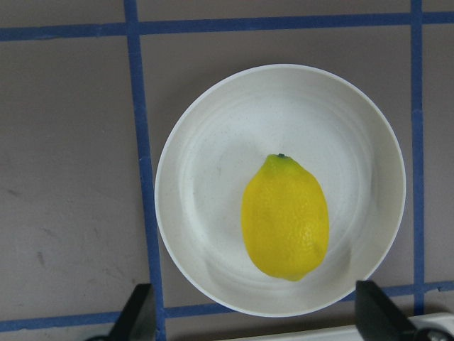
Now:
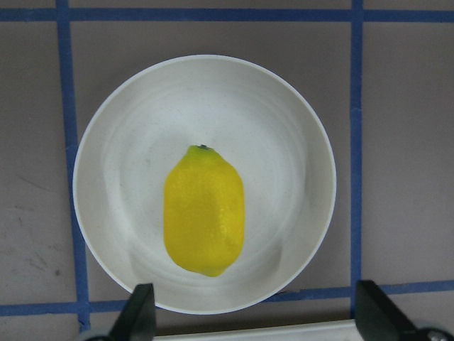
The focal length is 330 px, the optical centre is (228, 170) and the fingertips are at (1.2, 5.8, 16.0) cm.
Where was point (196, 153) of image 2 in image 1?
[277, 163]
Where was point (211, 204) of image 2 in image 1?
[301, 214]
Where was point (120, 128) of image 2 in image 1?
[193, 139]
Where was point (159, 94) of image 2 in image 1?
[229, 104]
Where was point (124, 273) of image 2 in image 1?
[202, 280]
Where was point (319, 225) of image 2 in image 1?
[389, 227]
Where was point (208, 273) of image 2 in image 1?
[291, 278]
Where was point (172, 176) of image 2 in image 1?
[255, 186]
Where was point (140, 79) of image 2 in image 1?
[216, 91]
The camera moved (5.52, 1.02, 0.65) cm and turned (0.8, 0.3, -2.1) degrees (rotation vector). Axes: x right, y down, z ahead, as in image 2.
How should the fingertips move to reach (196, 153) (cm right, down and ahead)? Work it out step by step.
Match in image 1: (277, 163)
Lens distortion: small
Without the rotation = (277, 163) rotated by (-0.8, -0.3, 2.1) degrees = (275, 169)
Shift in x = 275 - 196 = 79 px
Pixels from centre = 275 - 228 = 47 px
Depth = (focal length * move right - pixels from centre * move ahead) / shift = (330 * 5.52 - 47 * 0.65) / 79 = (1821.6 - 30.55) / 79 = 1791.05 / 79 = 22.7 cm
Right of the camera = (x - centre x) * depth / focal length = (196 - 228) * 22.7 / 330 = -2.2 cm
Down from the camera = (y - centre y) * depth / focal length = (153 - 170) * 22.7 / 330 = -1.2 cm
From the fingertips = (right, down, depth) - fingertips = (-2.2, -1.2, 22.7) - (1.2, 5.8, 16.0) = (-3.4, -7.0, 6.7) cm
If I closed now, would that point be between the fingertips? no
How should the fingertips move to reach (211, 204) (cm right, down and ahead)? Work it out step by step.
Match in image 1: (301, 214)
Lens distortion: small
Without the rotation = (301, 214) rotated by (-0.8, -0.3, 2.1) degrees = (298, 221)
Shift in x = 298 - 211 = 87 px
Pixels from centre = 298 - 228 = 70 px
Depth = (focal length * move right - pixels from centre * move ahead) / shift = (330 * 5.52 - 70 * 0.65) / 87 = (1821.6 - 45.5) / 87 = 1776.1 / 87 = 20.4 cm
Right of the camera = (x - centre x) * depth / focal length = (211 - 228) * 20.4 / 330 = -1.1 cm
Down from the camera = (y - centre y) * depth / focal length = (204 - 170) * 20.4 / 330 = 2.1 cm
From the fingertips = (right, down, depth) - fingertips = (-1.1, 2.1, 20.4) - (1.2, 5.8, 16.0) = (-2.3, -3.7, 4.4) cm
If I closed now, would that point be between the fingertips? no
